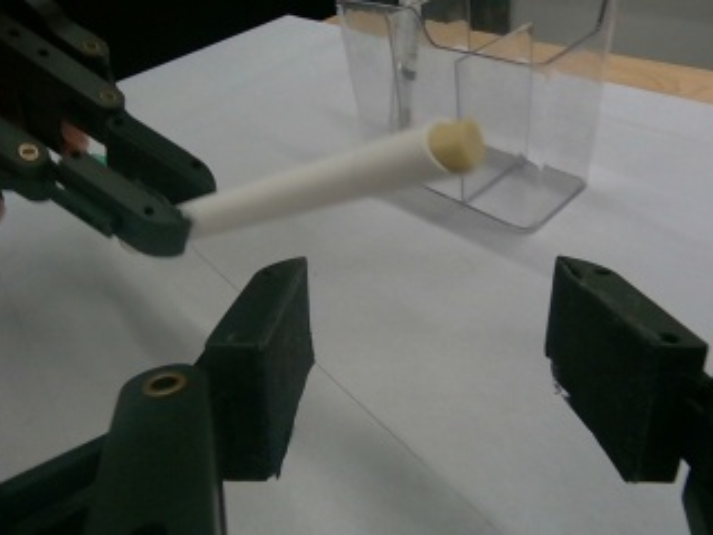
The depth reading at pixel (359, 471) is 16.9 cm.
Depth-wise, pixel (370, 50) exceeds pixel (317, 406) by 6.1 cm.
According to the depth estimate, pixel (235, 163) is 35.1 cm from the camera.
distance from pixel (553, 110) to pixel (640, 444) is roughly 16.7 cm
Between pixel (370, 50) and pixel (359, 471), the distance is 20.2 cm.
